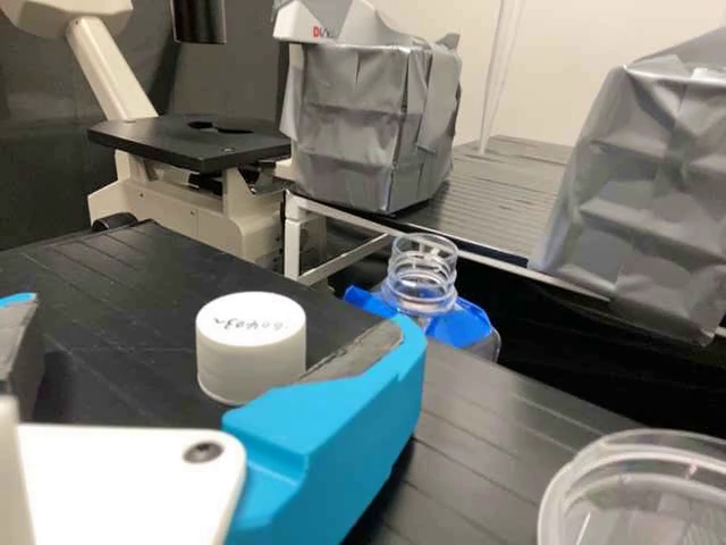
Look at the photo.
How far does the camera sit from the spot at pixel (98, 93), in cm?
56.3 cm
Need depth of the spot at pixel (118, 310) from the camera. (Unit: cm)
22.2 cm
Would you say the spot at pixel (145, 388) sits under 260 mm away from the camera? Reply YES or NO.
YES
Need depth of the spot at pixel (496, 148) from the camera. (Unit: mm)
701 mm
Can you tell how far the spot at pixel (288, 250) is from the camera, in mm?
431 mm
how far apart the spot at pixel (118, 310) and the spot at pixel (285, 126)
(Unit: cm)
21.7 cm
